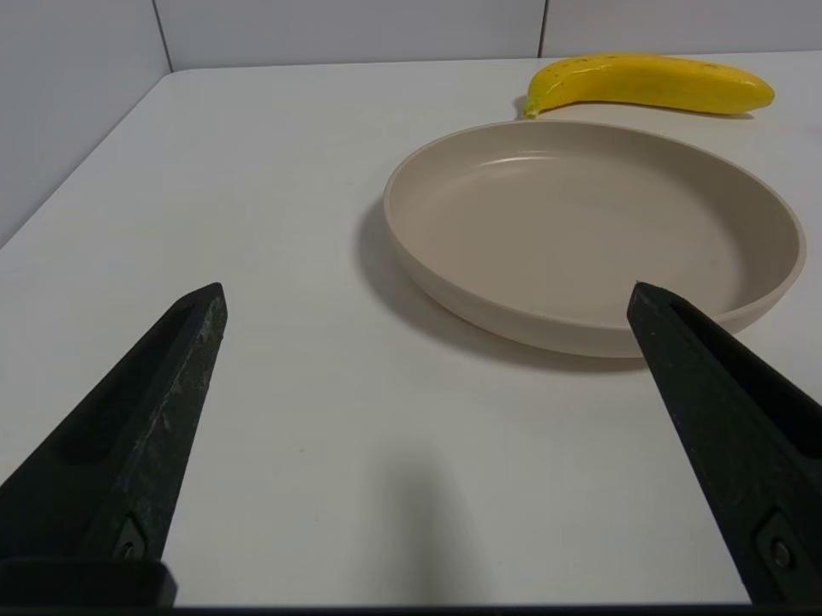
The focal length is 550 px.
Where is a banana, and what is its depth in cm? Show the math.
Location: (647, 84)
Edge pixels: (529, 85), (769, 84)
Apparent size = √((769 − 529)² + (85 − 84)²) = 240 px
True size ≈ 18.4 cm
Distance = focal length × true size ÷ apparent size = 550 × 18.4 ÷ 240 = 42.2 cm
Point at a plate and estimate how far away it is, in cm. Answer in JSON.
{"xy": [776, 282], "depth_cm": 24.4}
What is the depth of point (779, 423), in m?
0.083
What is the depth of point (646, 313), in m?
0.113
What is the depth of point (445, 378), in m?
0.249
